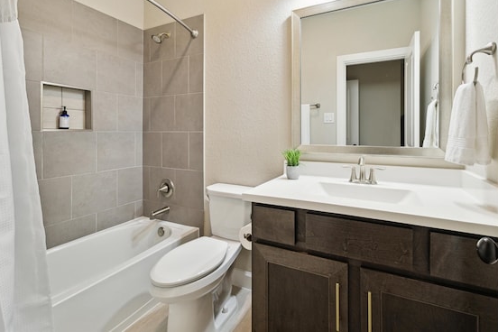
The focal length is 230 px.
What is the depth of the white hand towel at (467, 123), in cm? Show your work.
Endpoints: (467, 82), (467, 165)
Actual size ≈ 31.3 cm
Size in pixels = 165 - 82 = 83 px
Distance = focal length · actual size / size in pixels = 230 · 31.3 / 83 = 86.7 cm
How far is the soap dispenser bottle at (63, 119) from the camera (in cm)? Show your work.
Endpoints: (64, 106), (63, 129)
Actual size ≈ 16.1 cm
Size in pixels = √((64 - 63)² + (129 - 106)²) = 23 px
Distance = focal length · actual size / size in pixels = 230 · 16.1 / 23 = 161.0 cm
